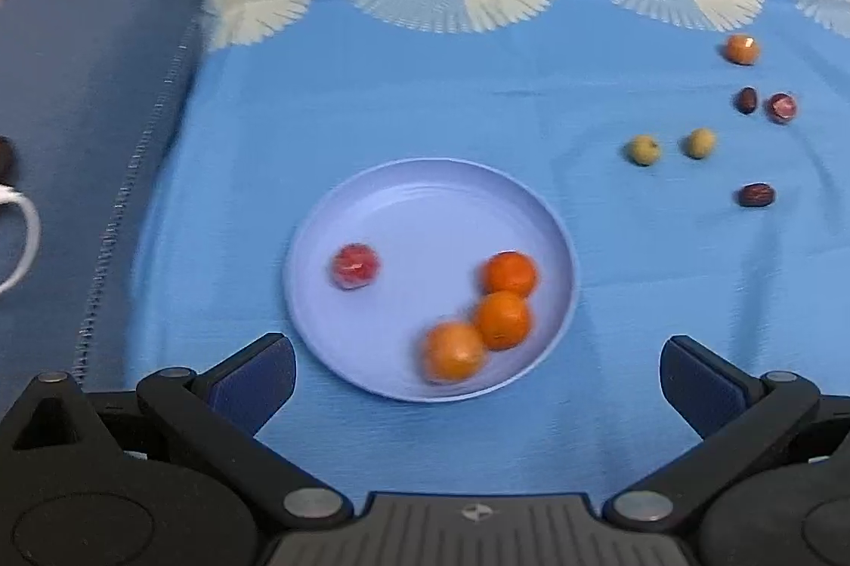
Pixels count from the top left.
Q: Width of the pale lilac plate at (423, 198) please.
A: 19.8 cm
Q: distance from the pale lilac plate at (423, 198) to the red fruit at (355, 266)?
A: 8.7 cm
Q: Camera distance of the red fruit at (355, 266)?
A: 37.4 cm
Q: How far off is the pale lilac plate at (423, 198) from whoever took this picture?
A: 43.5 cm
